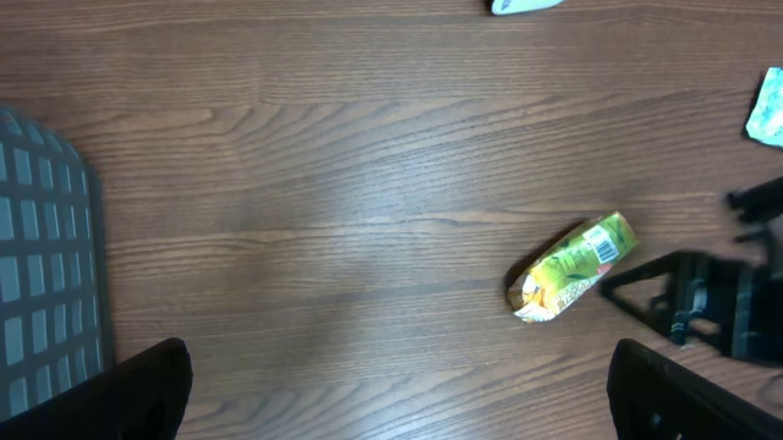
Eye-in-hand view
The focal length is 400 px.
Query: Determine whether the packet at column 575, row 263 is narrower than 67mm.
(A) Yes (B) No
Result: A
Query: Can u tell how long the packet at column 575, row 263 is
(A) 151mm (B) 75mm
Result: A
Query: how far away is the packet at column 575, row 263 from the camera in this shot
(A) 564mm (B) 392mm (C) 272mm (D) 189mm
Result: B
